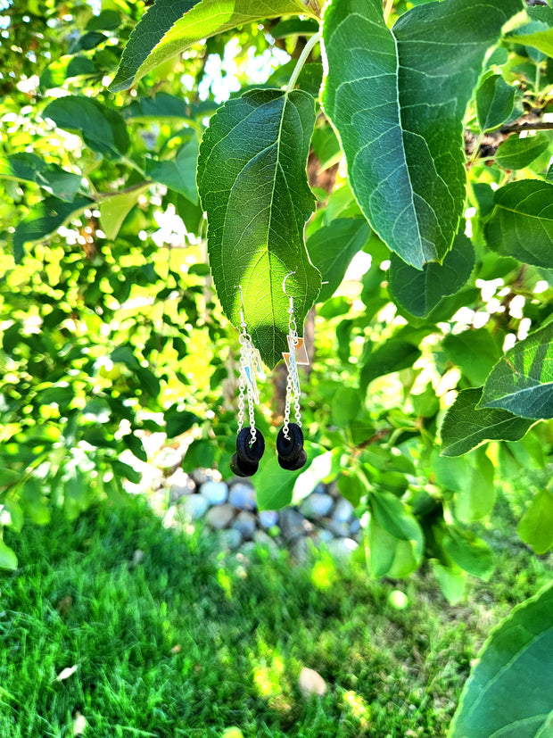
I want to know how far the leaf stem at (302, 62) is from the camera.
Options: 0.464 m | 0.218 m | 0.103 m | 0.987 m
0.218 m
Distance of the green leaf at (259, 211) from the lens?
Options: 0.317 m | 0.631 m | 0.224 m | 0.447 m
0.224 m
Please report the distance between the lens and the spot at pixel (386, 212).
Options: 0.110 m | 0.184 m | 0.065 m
0.184 m
